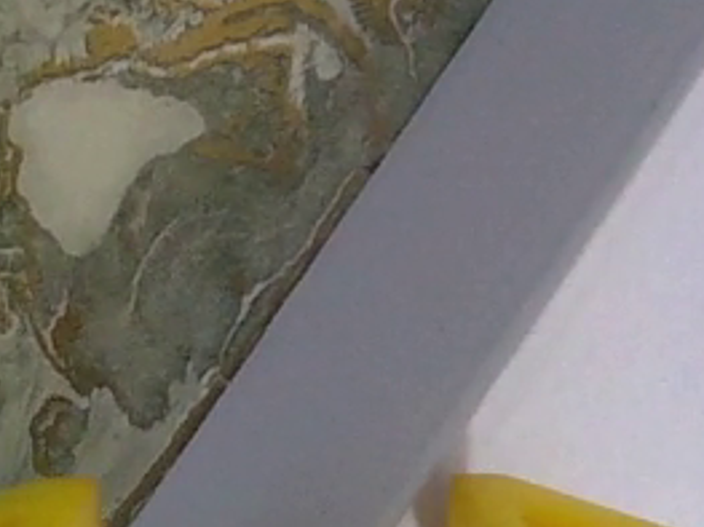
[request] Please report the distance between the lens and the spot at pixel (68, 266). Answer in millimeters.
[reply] 117mm.
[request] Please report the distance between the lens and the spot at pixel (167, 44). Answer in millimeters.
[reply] 115mm.
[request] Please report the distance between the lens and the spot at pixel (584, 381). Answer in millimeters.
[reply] 100mm.
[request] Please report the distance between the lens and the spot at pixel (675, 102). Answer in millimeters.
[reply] 96mm.
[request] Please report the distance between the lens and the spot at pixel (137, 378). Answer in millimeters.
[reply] 125mm.
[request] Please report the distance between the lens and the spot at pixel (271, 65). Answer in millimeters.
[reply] 121mm.
